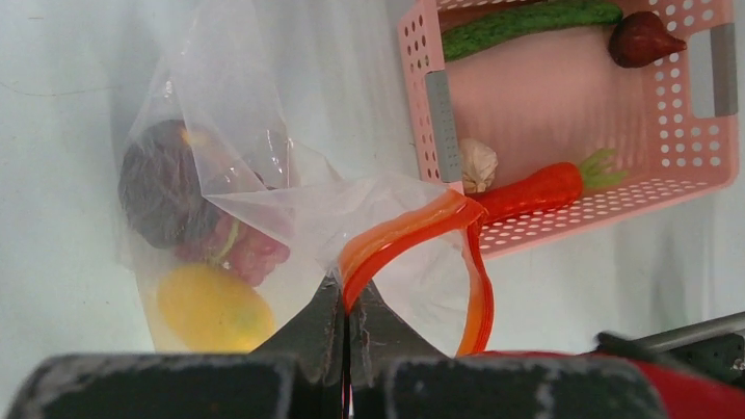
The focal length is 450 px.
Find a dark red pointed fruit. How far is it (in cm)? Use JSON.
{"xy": [642, 40], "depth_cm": 41.6}
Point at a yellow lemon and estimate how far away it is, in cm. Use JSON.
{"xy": [206, 306], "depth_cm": 33.8}
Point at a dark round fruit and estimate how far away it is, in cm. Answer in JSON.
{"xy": [160, 182], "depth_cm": 33.9}
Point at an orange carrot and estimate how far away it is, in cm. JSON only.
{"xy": [546, 187], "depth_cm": 40.8}
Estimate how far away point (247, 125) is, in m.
0.358
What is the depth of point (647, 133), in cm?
47.3
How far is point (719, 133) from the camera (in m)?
0.410
